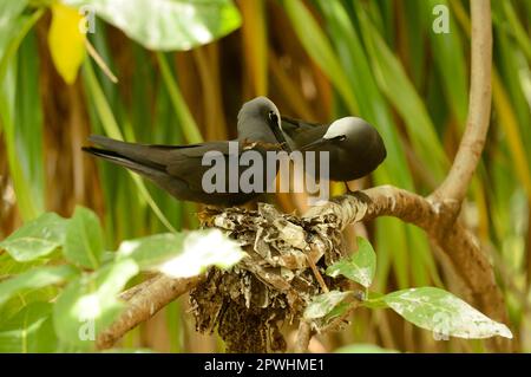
the nest debris physical width = 0.2 m
larger camera distance the black noddy bird at (189,158) or the nest debris = the black noddy bird
breadth of the black noddy bird at (189,158) = 0.1 m
